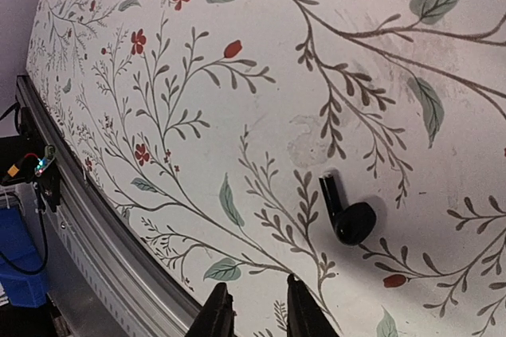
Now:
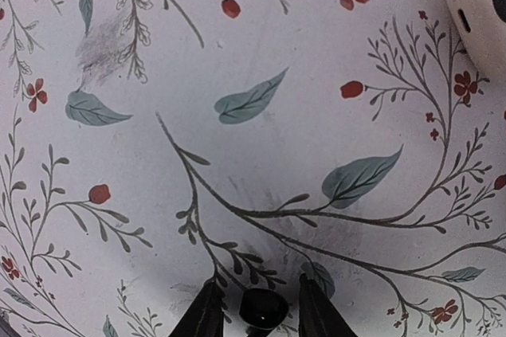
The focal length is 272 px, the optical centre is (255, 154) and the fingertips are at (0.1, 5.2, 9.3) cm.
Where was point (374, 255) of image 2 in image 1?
[473, 72]
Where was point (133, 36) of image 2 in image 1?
out of view
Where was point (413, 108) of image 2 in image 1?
out of view
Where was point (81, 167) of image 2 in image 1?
[218, 34]
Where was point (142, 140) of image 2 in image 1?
[266, 0]
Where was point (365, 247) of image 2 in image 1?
[463, 62]
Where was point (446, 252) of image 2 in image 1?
out of view
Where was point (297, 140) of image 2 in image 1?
out of view
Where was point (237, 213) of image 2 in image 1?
[345, 36]
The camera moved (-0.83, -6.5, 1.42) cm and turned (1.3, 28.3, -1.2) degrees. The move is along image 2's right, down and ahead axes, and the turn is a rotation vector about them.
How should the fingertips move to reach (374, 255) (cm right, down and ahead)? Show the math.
Match in image 1: (473, 72)
Lens distortion: too large to triangulate
Depth ≈ 9.1 cm
Right of the camera ≈ 4.4 cm
Down from the camera ≈ 3.8 cm
From the fingertips = (right, down, depth) - fingertips = (4.4, 3.8, 9.1) - (0.1, 5.2, 9.3) = (4.3, -1.4, -0.2) cm
Between the fingers? maybe
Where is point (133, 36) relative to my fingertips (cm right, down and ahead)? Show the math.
Match in image 1: out of view, so can't triangulate
Depth ≈ 8.6 cm
Right of the camera ≈ -4.4 cm
Down from the camera ≈ -4.3 cm
From the fingertips = (right, down, depth) - fingertips = (-4.4, -4.3, 8.6) - (0.1, 5.2, 9.3) = (-4.5, -9.5, -0.7) cm
Between the fingers? no
